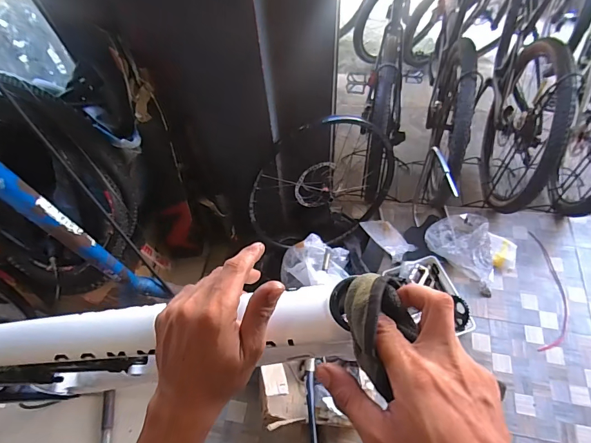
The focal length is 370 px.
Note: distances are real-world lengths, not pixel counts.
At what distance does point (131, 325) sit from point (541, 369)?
1494 millimetres

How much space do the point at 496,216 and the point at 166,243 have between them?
4.826ft

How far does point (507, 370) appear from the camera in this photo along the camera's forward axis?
1328 millimetres

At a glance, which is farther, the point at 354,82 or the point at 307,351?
the point at 354,82

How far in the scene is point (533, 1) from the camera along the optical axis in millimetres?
1581

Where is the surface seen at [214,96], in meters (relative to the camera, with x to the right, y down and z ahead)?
(-0.238, -0.367, 1.101)

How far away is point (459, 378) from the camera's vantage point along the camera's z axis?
246 millimetres

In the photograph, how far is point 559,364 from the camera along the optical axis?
1.322 meters

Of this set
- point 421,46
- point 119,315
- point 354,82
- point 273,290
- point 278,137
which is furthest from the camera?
point 421,46

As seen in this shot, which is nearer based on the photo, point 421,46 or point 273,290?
point 273,290

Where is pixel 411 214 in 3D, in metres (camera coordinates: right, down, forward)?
(0.541, -0.035, 1.701)

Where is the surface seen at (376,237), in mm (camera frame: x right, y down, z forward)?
(331, 67, 1503)

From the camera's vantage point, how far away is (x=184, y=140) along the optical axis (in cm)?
120.1

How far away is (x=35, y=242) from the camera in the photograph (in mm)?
1390

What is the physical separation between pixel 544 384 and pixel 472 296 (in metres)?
0.379

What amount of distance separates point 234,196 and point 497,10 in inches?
76.71

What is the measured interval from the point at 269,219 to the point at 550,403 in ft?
3.946

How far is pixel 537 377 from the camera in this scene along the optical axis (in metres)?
1.313

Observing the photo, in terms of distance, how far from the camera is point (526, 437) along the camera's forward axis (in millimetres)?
1206

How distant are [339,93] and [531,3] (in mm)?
1049

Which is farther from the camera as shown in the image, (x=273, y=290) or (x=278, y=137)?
(x=278, y=137)

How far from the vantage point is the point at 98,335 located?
1.214ft

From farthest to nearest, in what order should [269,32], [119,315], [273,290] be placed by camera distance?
1. [269,32]
2. [119,315]
3. [273,290]
